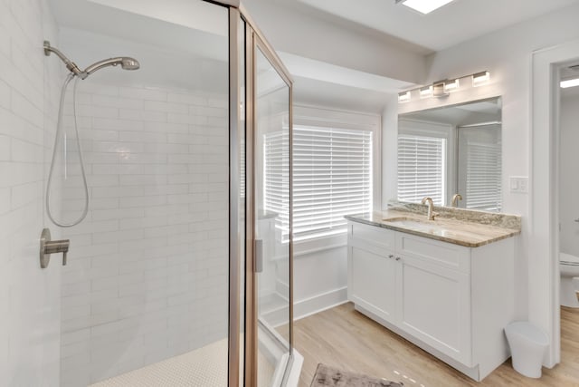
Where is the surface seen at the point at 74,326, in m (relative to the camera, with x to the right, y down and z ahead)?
(-1.25, 0.77, 1.68)

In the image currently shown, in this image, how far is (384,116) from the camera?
317cm

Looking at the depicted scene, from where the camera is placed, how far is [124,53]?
1.71 meters

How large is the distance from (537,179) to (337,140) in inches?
63.0

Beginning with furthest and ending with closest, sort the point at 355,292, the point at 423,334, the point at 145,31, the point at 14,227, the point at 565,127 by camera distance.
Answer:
the point at 565,127 → the point at 355,292 → the point at 423,334 → the point at 145,31 → the point at 14,227

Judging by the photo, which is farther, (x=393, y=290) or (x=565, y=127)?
(x=565, y=127)

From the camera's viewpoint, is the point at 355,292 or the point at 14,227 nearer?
the point at 14,227

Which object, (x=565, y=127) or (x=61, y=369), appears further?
(x=565, y=127)

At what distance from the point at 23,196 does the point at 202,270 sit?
121 centimetres

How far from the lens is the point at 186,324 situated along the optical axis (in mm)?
2012

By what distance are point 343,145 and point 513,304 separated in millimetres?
1894

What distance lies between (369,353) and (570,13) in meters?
2.63

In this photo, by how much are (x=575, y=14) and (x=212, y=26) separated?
2247 millimetres

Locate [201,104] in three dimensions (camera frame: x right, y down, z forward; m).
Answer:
(-0.62, -0.62, 2.03)

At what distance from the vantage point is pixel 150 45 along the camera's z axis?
5.75 ft

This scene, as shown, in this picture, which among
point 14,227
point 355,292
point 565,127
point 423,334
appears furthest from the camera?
point 565,127

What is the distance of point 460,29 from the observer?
217 centimetres

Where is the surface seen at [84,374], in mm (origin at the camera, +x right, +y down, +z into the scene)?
(-1190, 1050, 1675)

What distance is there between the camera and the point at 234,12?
1.08m

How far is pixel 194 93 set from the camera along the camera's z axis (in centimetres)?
200

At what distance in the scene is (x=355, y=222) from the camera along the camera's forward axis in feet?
8.68

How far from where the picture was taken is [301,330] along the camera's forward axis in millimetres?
2465

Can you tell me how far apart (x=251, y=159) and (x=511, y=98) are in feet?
6.80
